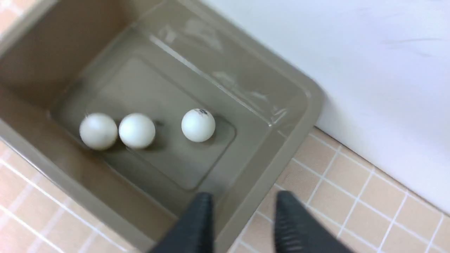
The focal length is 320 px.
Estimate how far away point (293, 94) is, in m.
0.340
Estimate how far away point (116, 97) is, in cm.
39.7
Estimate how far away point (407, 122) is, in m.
0.288
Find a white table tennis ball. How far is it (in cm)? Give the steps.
Location: (197, 122)
Endpoints: (181, 125), (215, 125)
Span in the image = 215 - 181 = 34 px
Actual span ≈ 3.9 cm
Distance from the camera = focal length × actual span / span in the image = 320 × 3.9 / 34 = 36.7 cm
